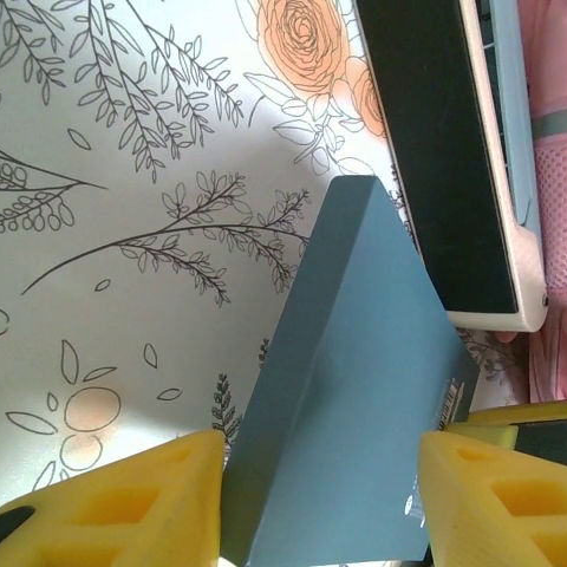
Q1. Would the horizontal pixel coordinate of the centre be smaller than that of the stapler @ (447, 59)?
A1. yes

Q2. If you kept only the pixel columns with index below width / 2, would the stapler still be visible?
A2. no

